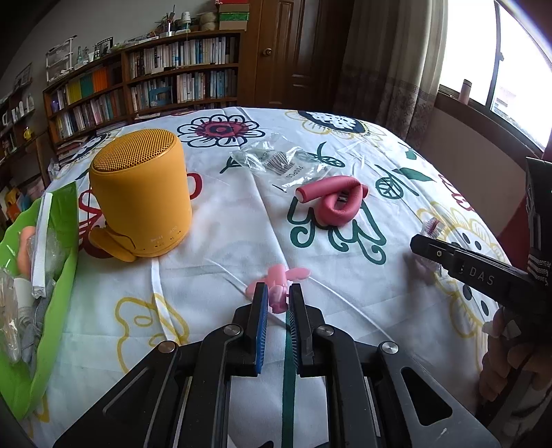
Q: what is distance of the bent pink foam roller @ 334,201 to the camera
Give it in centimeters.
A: 19.7
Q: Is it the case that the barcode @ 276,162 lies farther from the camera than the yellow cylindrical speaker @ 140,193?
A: yep
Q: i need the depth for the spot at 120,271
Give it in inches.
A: 5.3
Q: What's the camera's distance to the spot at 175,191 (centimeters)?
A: 12.6
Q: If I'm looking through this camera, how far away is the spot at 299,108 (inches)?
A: 61.7
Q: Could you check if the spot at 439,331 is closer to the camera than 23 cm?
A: yep
